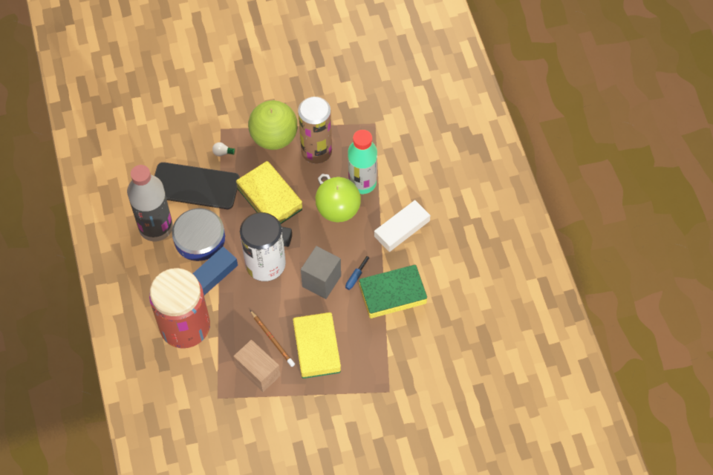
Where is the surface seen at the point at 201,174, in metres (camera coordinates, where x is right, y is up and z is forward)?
(-0.263, 0.106, 2.233)

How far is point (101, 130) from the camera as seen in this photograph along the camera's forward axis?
228.6 cm

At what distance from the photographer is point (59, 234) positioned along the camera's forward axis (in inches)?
123.77

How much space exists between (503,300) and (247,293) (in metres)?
0.414

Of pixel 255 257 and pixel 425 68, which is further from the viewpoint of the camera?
pixel 425 68

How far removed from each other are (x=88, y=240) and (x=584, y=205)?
4.614ft

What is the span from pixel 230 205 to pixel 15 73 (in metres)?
1.379

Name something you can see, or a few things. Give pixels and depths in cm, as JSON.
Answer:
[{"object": "bottle", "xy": [149, 205], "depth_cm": 207.7}, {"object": "jar", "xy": [180, 308], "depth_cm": 197.8}]

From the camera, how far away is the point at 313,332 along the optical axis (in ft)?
6.816

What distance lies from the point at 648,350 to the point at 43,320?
139.0cm

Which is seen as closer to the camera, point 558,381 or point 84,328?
point 558,381

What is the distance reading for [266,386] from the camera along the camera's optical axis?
2.052 meters

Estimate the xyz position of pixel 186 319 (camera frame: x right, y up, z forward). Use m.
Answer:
(-0.258, -0.125, 1.999)

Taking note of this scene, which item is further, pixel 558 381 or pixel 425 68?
pixel 425 68

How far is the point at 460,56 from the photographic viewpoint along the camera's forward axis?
235.6cm

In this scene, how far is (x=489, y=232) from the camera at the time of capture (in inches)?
86.21

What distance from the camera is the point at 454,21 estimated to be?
7.846 feet

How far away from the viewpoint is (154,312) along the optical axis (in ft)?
6.562
